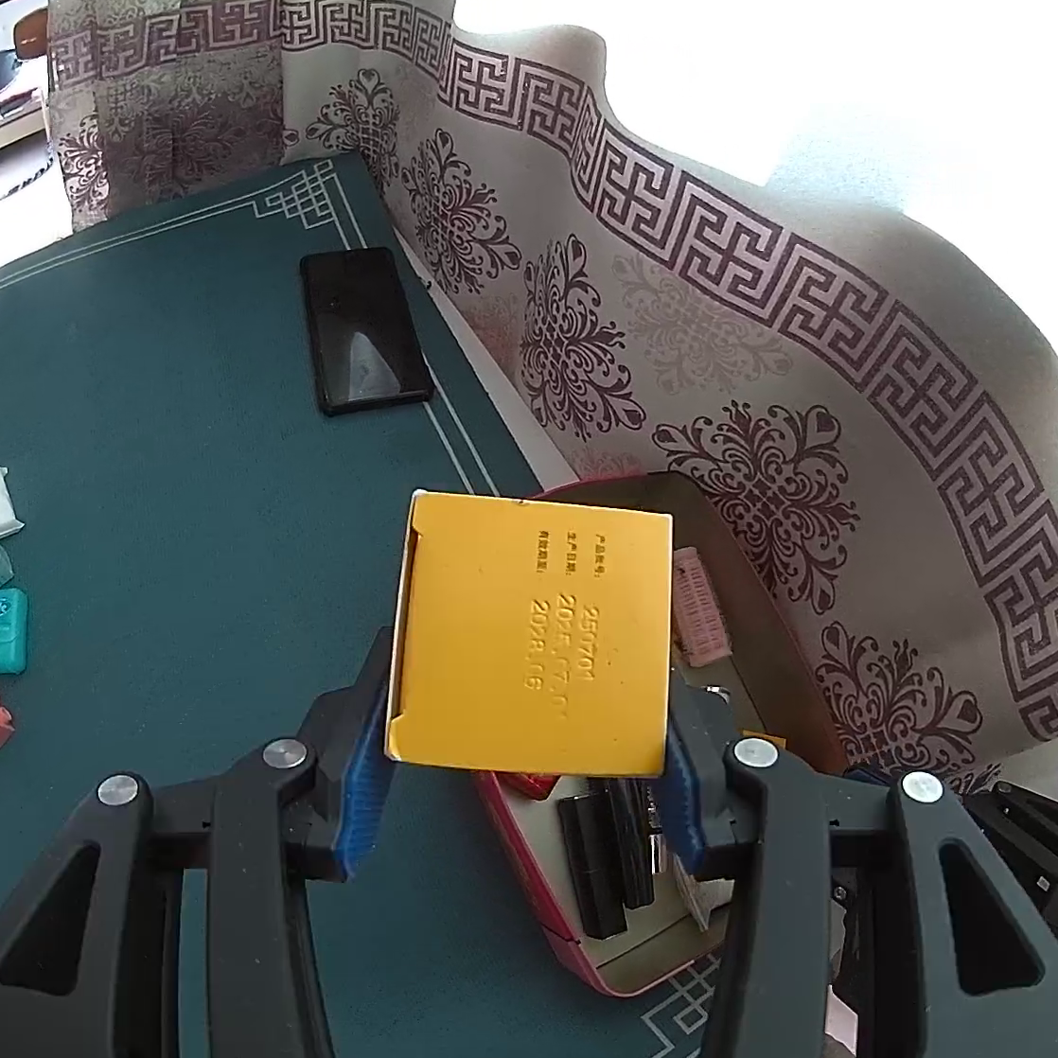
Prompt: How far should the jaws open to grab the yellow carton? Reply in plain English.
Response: The yellow carton: about 4.5 cm.

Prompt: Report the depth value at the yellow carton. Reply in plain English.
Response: 9.1 cm from the camera.

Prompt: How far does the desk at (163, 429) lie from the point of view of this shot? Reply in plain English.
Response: Roughly 32.9 cm.

